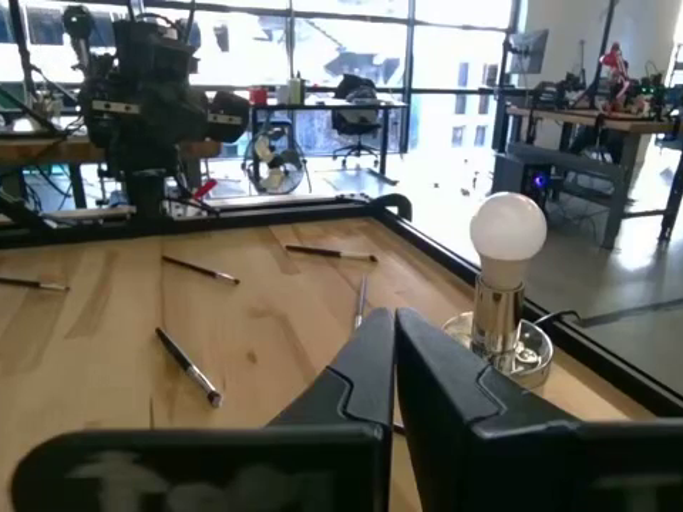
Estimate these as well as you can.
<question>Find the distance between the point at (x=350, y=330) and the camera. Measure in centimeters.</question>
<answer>46.1 cm</answer>
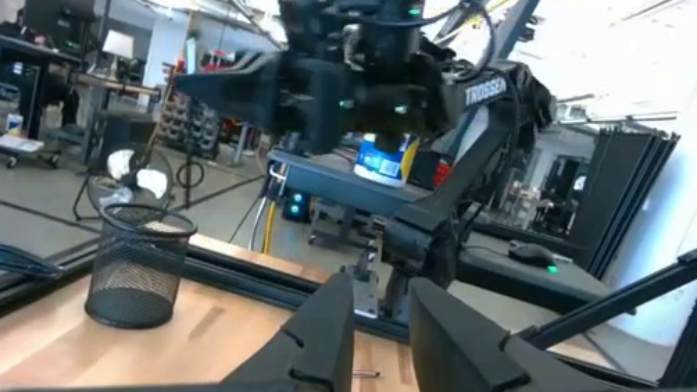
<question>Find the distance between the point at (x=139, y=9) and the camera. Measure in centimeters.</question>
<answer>454.3 cm</answer>
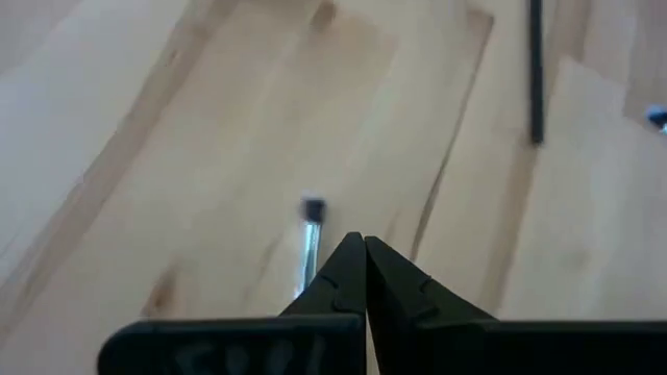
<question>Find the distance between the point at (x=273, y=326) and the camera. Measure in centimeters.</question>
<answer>3.6 cm</answer>
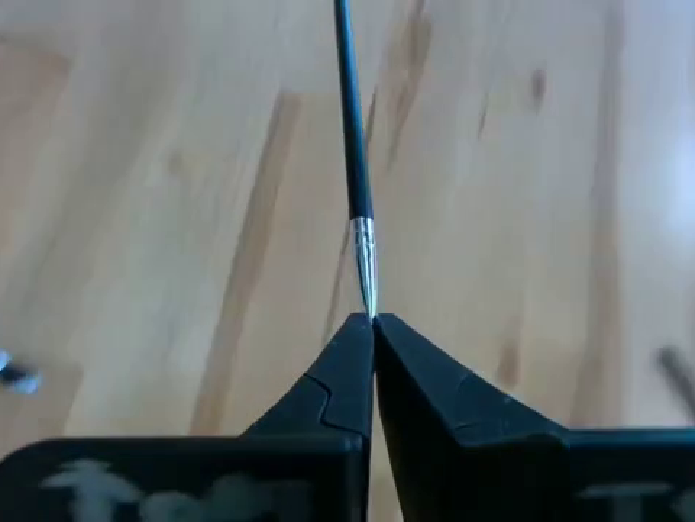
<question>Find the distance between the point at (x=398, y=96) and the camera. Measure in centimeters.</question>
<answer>22.7 cm</answer>
